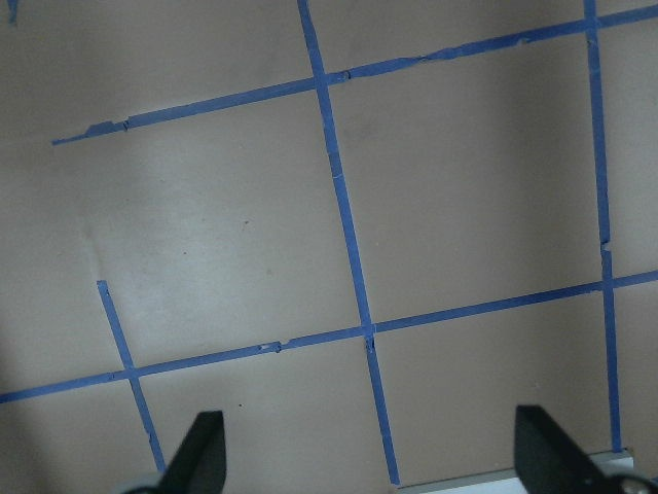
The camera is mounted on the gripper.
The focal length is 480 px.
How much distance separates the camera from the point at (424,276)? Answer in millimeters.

Around 468 mm

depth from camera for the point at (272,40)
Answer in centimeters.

Around 41.6 cm

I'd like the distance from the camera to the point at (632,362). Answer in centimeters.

Around 49.0 cm

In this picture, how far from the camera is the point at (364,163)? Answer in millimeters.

Around 441 mm

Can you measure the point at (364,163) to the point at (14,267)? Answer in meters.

Around 0.355 m

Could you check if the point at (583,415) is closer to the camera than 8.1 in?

No

